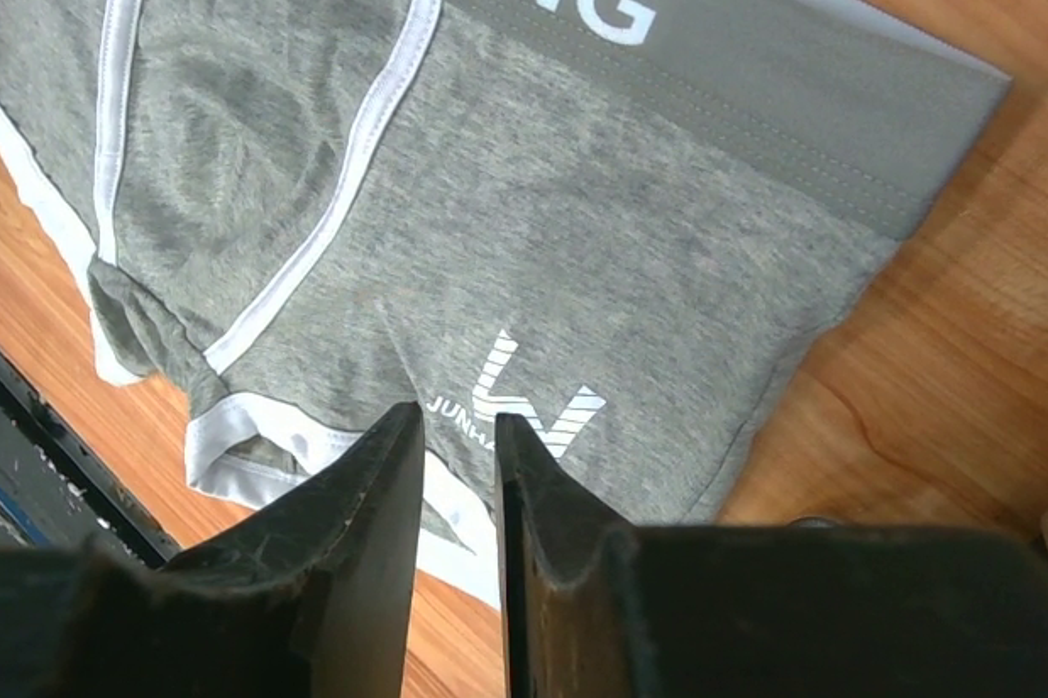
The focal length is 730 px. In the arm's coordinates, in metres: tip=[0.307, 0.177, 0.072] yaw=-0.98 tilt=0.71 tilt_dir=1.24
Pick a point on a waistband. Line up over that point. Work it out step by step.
Waistband: pixel (849, 110)
Going straight down, the gripper lands at: (562, 340)
Error right in the image ≈ 0.063 m
Error up in the image ≈ 0.059 m
Image right, in the arm's axes = (cos(yaw), sin(yaw)) = (cos(-0.98), sin(-0.98)) = (0.557, -0.830)
Image up, in the arm's axes = (-sin(yaw), cos(yaw)) = (0.830, 0.557)
Move = error right × image right + error up × image up = 0.063 × (0.557, -0.830) + 0.059 × (0.830, 0.557) = (0.084, -0.019) m
New position = tip + move = (0.307, 0.177) + (0.084, -0.019) = (0.391, 0.158) m
Distance to move = √(0.084² + (-0.019)²) = 0.086 m
Lined up already (within 0.02 m)? 0.086 ≥ 0.02, so no
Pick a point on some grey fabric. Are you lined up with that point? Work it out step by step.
Grey fabric: pixel (579, 232)
Going straight down, the gripper lands at: (562, 340)
Error right in the image ≈ 0.006 m
Error up in the image ≈ 0.030 m
Image right, in the arm's axes = (cos(yaw), sin(yaw)) = (cos(-0.98), sin(-0.98)) = (0.557, -0.830)
Image up, in the arm's axes = (-sin(yaw), cos(yaw)) = (0.830, 0.557)
Move = error right × image right + error up × image up = 0.006 × (0.557, -0.830) + 0.030 × (0.830, 0.557) = (0.028, 0.012) m
New position = tip + move = (0.307, 0.177) + (0.028, 0.012) = (0.335, 0.189) m
Distance to move = √(0.028² + 0.012²) = 0.030 m
Lined up (within 0.02 m)? 0.030 ≥ 0.02, so no
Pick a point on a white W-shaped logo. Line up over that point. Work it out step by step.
White W-shaped logo: pixel (584, 405)
Going straight down, the gripper lands at: (562, 340)
Error right in the image ≈ 0.007 m
Error up in the image ≈ -0.019 m
Image right, in the arm's axes = (cos(yaw), sin(yaw)) = (cos(-0.98), sin(-0.98)) = (0.557, -0.830)
Image up, in the arm's axes = (-sin(yaw), cos(yaw)) = (0.830, 0.557)
Move = error right × image right + error up × image up = 0.007 × (0.557, -0.830) + (-0.019) × (0.830, 0.557) = (-0.012, -0.016) m
New position = tip + move = (0.307, 0.177) + (-0.012, -0.016) = (0.295, 0.161) m
Distance to move = √((-0.012)² + (-0.016)²) = 0.02000 m
Lined up already (within 0.02 m)? 0.02000 ≥ 0.02, so no
